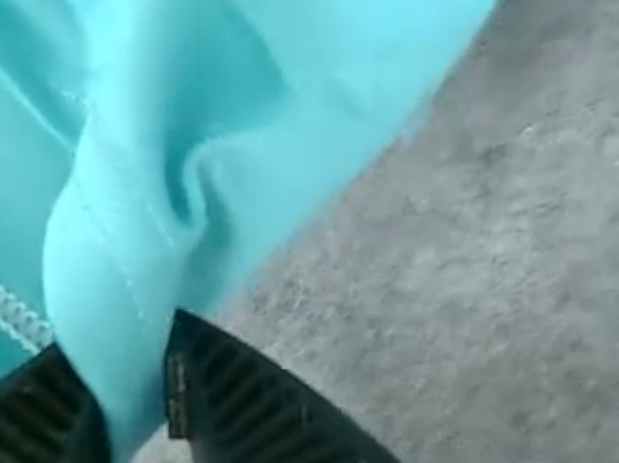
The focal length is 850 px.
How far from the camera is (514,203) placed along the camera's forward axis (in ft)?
0.720

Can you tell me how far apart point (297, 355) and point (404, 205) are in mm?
53

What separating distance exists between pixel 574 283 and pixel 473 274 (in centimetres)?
2.6

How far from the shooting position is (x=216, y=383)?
11.7cm

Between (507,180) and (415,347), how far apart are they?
5.3cm

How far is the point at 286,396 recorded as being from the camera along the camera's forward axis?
0.112 meters

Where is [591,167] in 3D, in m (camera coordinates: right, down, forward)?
(0.068, -0.016, 0.216)

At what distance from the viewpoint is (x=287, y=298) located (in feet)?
0.752

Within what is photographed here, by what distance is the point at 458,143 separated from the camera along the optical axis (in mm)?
211

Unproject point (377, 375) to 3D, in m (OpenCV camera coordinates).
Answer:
(0.019, 0.040, 0.243)

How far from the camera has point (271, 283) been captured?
227 mm

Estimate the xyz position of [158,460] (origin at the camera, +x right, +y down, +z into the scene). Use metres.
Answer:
(-0.045, 0.069, 0.255)

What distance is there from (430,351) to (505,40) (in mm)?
87

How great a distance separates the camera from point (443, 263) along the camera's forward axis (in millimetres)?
227

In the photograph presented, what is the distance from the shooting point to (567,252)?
227 millimetres

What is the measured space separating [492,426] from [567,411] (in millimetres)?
21

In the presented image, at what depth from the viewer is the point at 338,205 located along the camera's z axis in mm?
217

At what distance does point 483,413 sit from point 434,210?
0.221 ft
